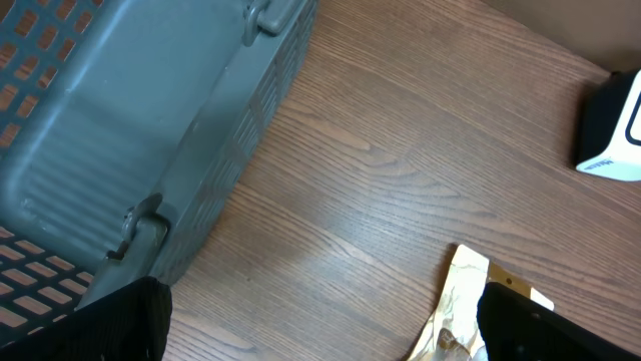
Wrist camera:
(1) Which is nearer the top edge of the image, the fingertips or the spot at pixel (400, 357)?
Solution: The fingertips
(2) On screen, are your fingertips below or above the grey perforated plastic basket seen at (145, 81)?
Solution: Below
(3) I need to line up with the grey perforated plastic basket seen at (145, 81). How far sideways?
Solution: Left by 21.9 cm
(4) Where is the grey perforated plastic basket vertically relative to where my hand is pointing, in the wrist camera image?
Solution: Up by 0.7 cm
